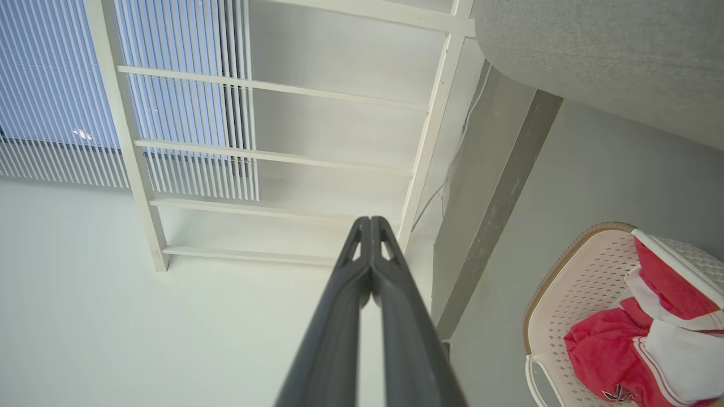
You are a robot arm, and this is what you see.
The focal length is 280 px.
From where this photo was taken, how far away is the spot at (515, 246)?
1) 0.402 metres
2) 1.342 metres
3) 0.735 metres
3

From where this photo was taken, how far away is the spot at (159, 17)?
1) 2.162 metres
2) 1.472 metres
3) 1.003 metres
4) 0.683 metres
4

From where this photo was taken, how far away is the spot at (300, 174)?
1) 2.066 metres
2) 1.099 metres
2

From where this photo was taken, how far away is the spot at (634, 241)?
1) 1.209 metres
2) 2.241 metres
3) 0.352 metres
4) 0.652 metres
3

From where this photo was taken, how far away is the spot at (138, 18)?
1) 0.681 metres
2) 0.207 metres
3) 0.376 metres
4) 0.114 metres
1

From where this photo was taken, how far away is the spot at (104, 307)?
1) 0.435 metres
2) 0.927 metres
2

